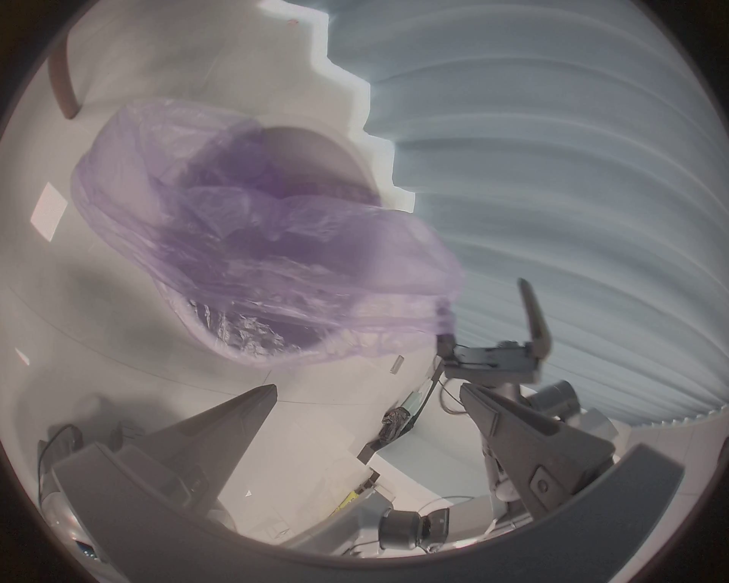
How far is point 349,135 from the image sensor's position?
405mm

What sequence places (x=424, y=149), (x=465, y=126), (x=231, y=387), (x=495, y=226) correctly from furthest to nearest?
(x=495, y=226) → (x=424, y=149) → (x=231, y=387) → (x=465, y=126)

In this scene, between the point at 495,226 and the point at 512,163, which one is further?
the point at 495,226

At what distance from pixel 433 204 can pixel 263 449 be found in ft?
3.17

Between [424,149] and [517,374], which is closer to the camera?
[517,374]

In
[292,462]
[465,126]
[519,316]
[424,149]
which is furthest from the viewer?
[519,316]

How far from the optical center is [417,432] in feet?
6.37

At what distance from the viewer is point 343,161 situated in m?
0.42

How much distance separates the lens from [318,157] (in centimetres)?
37.2

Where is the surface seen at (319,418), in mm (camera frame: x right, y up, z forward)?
(-173, -475, 659)

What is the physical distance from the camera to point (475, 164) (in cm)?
37.9

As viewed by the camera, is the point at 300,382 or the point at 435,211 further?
the point at 435,211

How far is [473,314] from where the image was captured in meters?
1.06

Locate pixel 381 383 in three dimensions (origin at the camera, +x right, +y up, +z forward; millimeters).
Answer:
(91, -507, 1034)

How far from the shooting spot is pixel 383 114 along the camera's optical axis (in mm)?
353

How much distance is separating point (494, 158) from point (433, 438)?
8.030 feet

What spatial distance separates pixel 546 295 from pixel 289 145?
904 mm

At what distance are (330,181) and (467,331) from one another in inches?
51.47

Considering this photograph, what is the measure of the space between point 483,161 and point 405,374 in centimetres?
132.9

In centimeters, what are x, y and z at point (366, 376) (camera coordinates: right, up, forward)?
(0.7, -38.5, 86.1)

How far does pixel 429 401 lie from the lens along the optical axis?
6.870ft

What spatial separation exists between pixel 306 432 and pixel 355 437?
56.4 cm

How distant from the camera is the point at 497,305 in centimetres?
84.0
